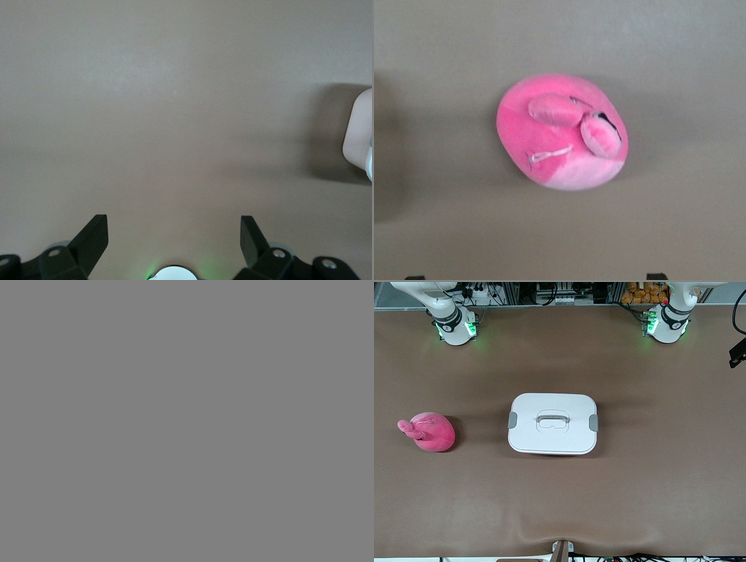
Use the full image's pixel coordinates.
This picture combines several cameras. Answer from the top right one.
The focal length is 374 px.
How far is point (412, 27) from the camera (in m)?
0.557
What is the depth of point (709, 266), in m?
0.625
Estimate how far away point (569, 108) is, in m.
0.398
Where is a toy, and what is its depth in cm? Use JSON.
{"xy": [561, 132], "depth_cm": 42.8}
